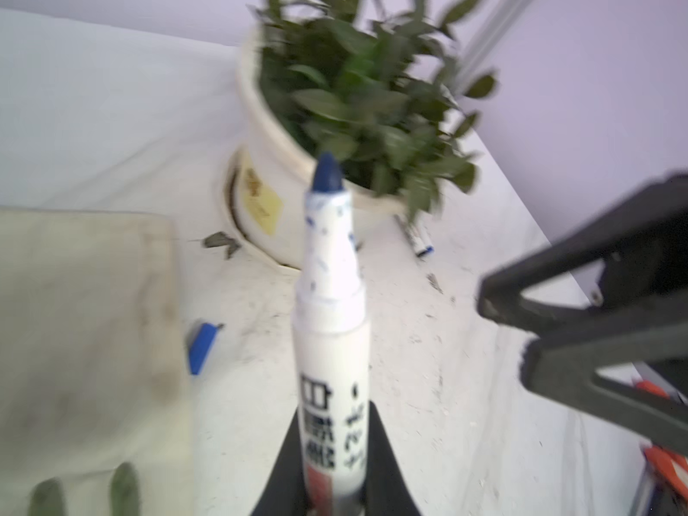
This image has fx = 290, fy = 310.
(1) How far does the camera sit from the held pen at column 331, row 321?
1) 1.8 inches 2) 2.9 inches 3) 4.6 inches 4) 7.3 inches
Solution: 1
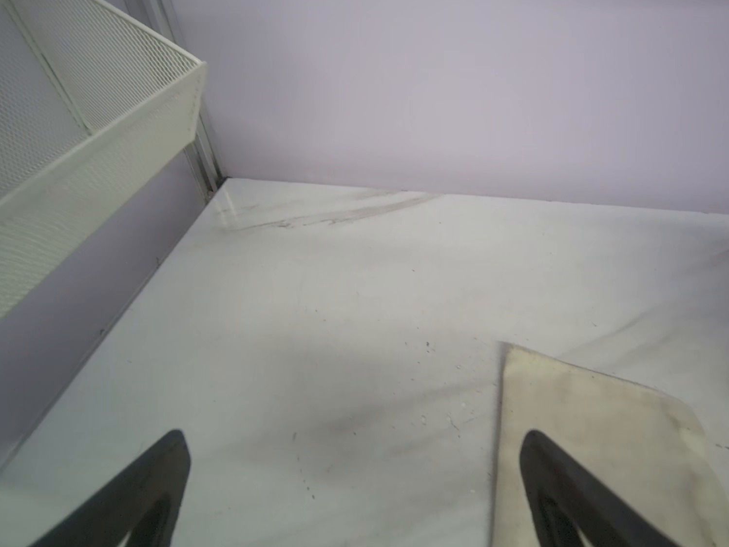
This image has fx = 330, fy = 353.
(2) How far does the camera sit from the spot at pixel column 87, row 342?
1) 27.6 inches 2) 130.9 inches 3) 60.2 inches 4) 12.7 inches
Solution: 4
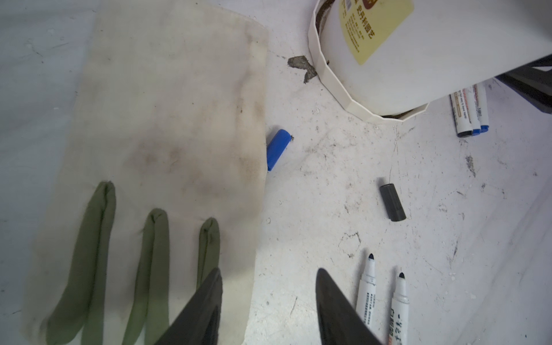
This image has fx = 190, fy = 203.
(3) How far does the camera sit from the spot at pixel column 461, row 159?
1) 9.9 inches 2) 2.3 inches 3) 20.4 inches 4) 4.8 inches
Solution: 1
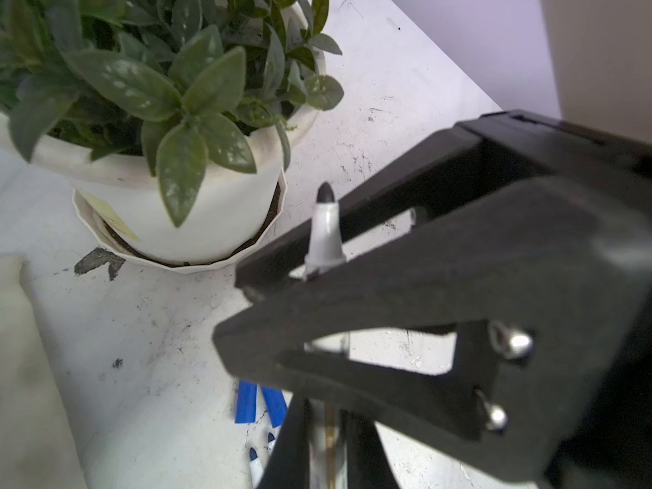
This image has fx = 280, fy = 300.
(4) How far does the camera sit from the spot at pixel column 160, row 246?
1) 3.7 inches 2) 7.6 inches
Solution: 2
